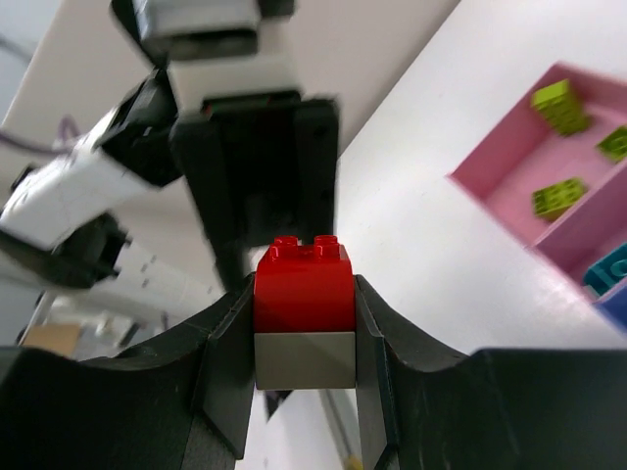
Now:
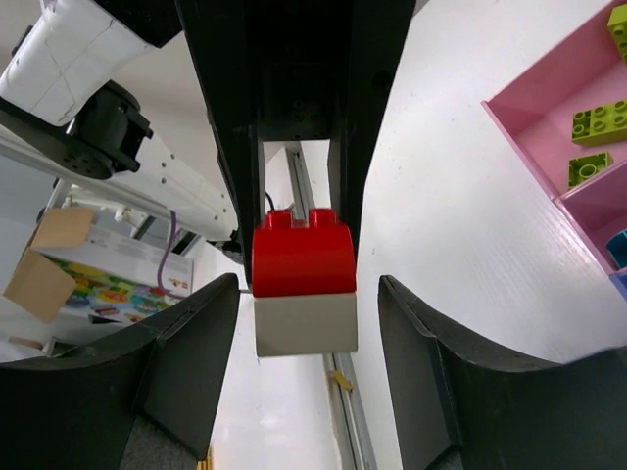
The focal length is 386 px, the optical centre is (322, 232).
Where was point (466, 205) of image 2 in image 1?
[450, 267]
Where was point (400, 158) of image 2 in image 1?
[380, 234]
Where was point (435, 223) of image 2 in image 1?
[424, 289]
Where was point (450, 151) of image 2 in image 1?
[425, 221]
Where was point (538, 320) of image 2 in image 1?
hidden
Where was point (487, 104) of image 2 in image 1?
[450, 177]
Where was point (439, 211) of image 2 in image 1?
[426, 276]
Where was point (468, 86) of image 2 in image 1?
[431, 165]
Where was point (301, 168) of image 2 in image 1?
hidden
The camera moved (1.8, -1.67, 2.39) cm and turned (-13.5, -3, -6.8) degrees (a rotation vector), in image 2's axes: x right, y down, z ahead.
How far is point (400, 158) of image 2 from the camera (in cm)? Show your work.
Same point in image 1: (380, 234)
Lens distortion: small
Corrected for the turn = (380, 234) rotated by (13.5, 3, 6.8) degrees = (407, 150)
Disparity in y = 150 - 158 = -8 px, too small to triangulate
Estimated depth ≈ 58.0 cm
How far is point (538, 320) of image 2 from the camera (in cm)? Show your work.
Same point in image 1: hidden, so can't triangulate
Estimated depth ≈ 35.0 cm
